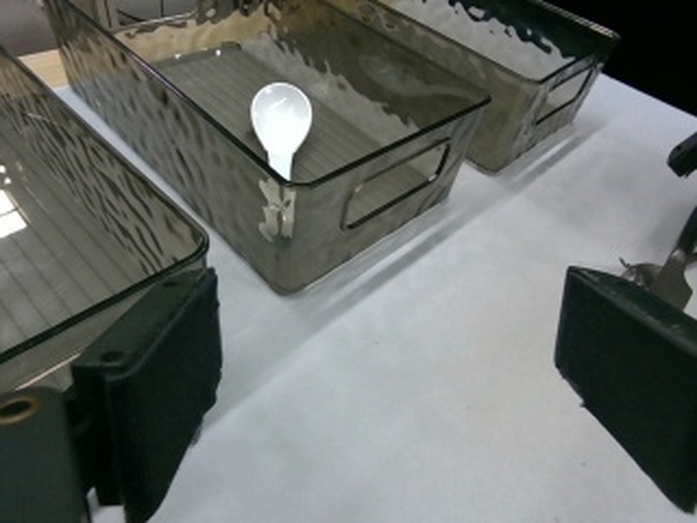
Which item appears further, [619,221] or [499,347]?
[619,221]

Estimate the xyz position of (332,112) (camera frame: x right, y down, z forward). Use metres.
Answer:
(-0.013, -0.118, 0.374)

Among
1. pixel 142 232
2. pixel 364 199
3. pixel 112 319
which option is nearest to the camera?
pixel 112 319

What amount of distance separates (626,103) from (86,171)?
0.490 m

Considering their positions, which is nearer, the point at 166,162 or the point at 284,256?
the point at 284,256

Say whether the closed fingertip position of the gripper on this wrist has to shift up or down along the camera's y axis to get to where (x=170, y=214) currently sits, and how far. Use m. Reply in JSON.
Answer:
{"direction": "up", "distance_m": 0.024}

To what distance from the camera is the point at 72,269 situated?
238mm

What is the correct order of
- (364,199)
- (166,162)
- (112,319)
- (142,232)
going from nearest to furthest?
(112,319)
(142,232)
(166,162)
(364,199)

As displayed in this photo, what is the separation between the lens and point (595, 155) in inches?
15.64

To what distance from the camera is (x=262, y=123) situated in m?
0.321

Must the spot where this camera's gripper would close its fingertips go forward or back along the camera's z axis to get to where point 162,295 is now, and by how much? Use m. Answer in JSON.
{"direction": "back", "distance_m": 0.027}

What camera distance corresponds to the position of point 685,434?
6.9 centimetres

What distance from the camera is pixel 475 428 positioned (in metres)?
0.216

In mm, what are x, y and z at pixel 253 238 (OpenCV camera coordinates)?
(-48, -12, 239)

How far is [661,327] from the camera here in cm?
7.3

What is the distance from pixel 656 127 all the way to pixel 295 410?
17.51 inches

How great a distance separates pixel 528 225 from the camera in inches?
12.67

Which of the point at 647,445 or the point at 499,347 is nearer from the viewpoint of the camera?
the point at 647,445

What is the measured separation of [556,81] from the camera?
0.321 metres

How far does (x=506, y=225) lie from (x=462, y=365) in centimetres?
12.1

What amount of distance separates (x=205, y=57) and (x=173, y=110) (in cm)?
19.3

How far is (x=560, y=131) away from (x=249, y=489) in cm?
38.1

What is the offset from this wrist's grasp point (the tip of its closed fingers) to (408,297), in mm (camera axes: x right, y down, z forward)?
(22, 14, 150)

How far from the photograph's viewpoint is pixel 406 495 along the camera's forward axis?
19.2 cm

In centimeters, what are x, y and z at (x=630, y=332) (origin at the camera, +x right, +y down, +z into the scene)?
(4.7, 1.2, 7.8)

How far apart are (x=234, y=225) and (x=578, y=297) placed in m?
0.191

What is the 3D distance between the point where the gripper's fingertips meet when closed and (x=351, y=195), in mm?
117
